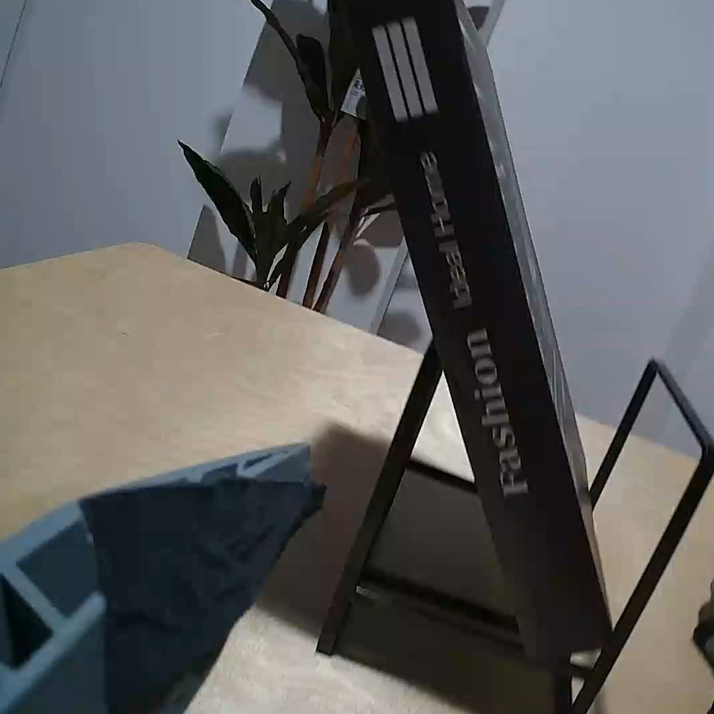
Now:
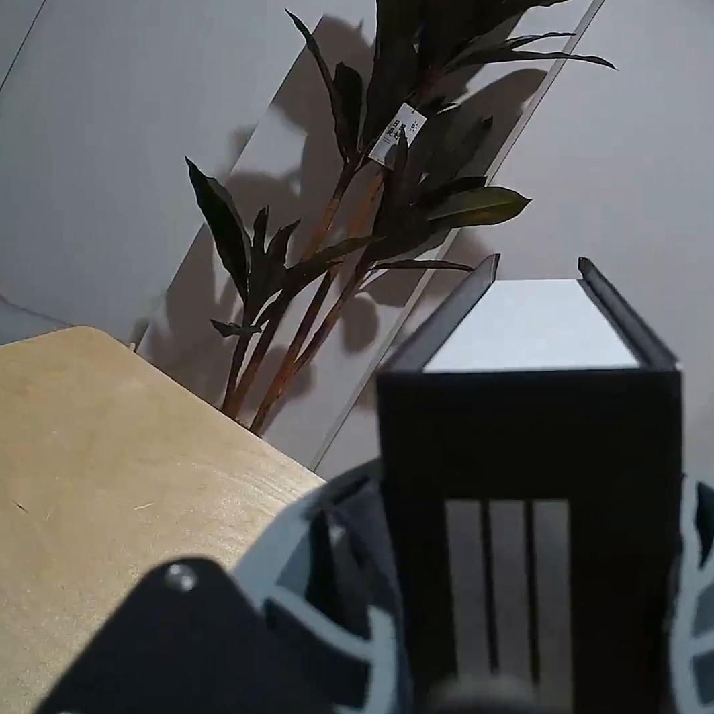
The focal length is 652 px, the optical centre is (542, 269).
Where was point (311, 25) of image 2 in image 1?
[268, 2]
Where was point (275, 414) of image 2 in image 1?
hidden
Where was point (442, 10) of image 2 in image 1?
out of view
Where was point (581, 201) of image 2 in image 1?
[544, 124]
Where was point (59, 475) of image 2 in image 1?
[145, 317]
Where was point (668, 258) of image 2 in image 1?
[633, 162]
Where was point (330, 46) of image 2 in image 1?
[288, 18]
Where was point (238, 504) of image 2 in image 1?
[284, 334]
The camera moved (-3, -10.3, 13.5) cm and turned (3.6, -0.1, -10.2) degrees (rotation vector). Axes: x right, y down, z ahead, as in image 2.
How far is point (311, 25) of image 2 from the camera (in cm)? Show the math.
In image 1: (268, 2)
Lens distortion: too large to triangulate
Depth by eye ≈ 156.5 cm
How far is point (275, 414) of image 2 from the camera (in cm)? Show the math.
In image 1: hidden, so can't triangulate
Depth by eye ≈ 149.3 cm
